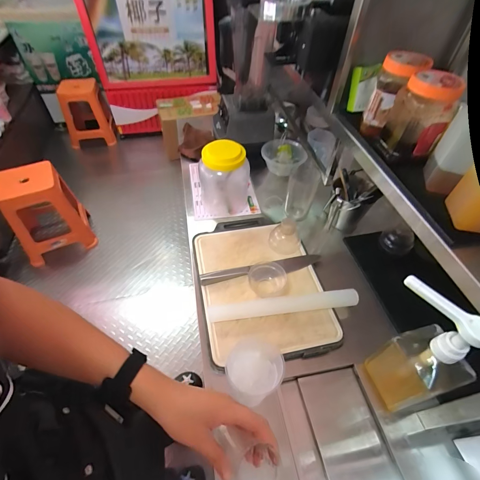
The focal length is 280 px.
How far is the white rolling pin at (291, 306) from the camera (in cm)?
63.7
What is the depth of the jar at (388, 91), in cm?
55.9
